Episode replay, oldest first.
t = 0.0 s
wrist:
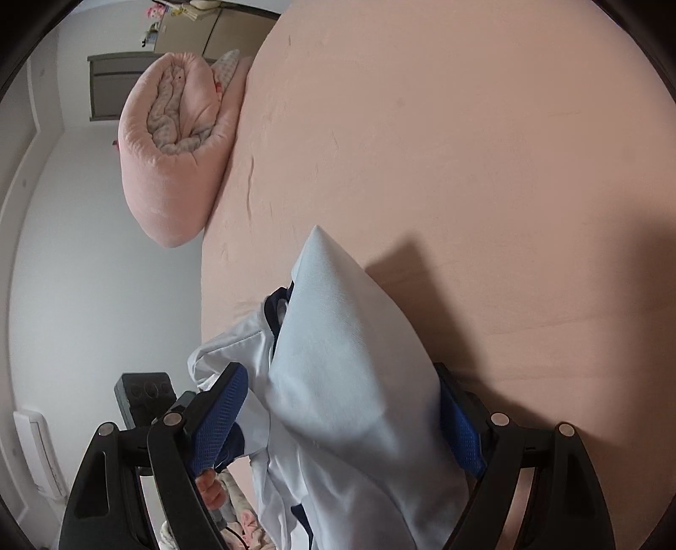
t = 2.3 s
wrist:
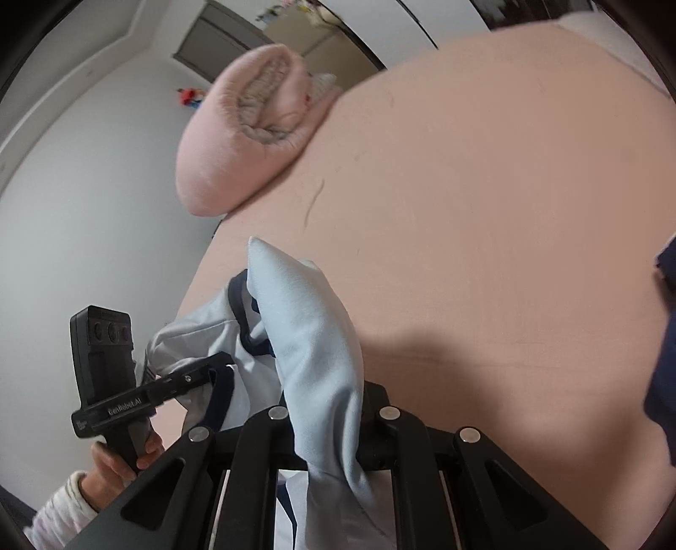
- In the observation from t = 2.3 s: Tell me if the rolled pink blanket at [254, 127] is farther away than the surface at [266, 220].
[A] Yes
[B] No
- A
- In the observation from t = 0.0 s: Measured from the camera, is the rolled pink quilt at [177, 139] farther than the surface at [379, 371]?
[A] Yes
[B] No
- A
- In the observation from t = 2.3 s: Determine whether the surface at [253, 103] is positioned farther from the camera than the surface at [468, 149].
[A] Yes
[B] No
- A
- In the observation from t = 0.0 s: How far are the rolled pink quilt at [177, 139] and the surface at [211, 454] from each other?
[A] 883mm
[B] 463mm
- A
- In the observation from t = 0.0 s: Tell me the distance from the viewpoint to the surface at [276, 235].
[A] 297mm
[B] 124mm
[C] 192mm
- A
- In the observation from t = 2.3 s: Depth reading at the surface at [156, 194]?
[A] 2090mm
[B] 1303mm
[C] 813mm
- B
